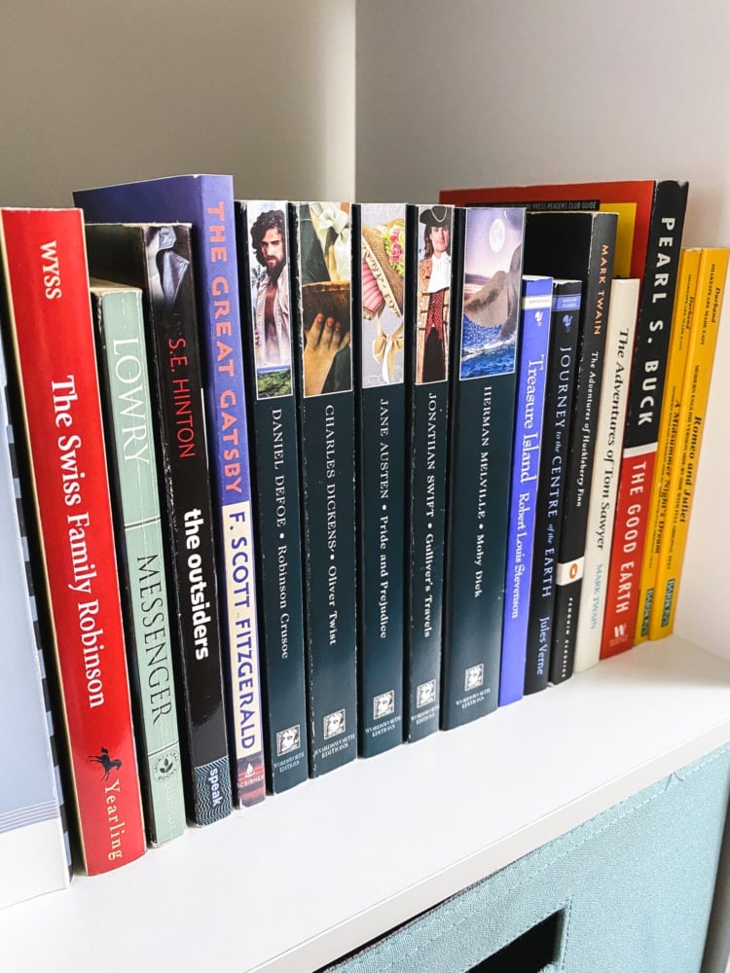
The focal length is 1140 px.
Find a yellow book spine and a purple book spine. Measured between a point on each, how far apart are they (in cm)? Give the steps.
Yellow book spine: at (666, 434), depth ≈ 48.7 cm
Purple book spine: at (526, 484), depth ≈ 45.3 cm
Offset across the image ≈ 6.8 cm
Depth offset = 48.7 - 45.3 = 3.4 cm
Distance = √(offset across the image² + depth offset²) = √(6.8² + 3.4²) = 7.6 cm
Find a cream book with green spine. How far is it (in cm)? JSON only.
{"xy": [141, 553], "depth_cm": 37.2}
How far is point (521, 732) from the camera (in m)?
0.461
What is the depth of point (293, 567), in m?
0.406
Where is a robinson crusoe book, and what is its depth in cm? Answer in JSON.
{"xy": [274, 483], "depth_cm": 39.2}
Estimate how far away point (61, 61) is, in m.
0.509
